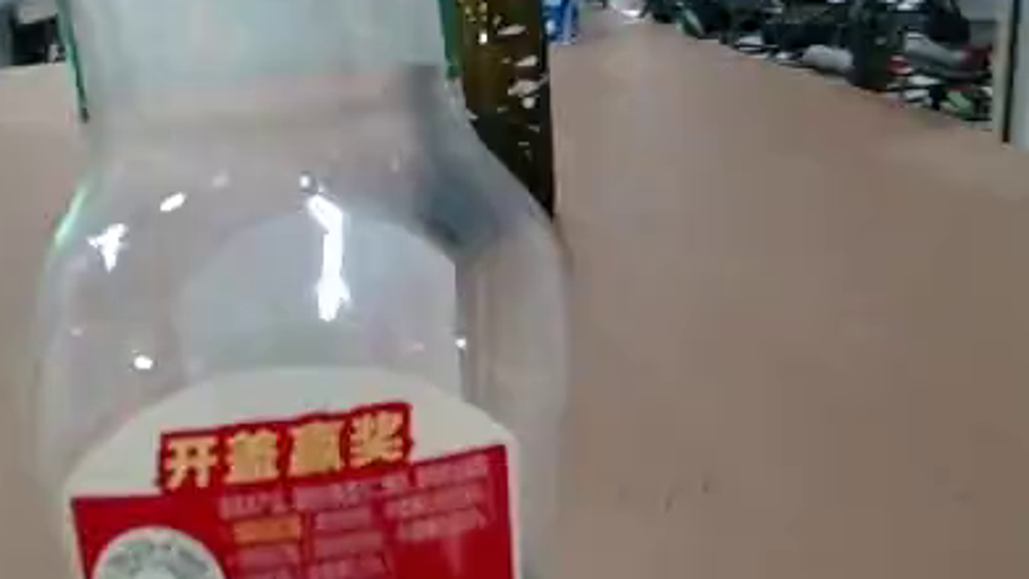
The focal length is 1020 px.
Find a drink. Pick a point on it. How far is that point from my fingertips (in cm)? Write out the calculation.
Where the fingertips would meet: at (371, 575), depth ≈ 15.6 cm
Drink: at (303, 319), depth ≈ 9.3 cm
Forward = object depth - fingertip depth = 9.3 - 15.6 = -6.3 cm
Right of the fingertips ≈ -0.3 cm
Down from the fingertips ≈ -4.5 cm
Distance = √(forward² + right² + down²) = √((-6.3)² + (-0.3)² + (-4.5)²) = 7.7 cm
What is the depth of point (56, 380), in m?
0.098
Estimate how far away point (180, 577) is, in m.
0.092
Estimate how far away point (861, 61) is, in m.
0.987
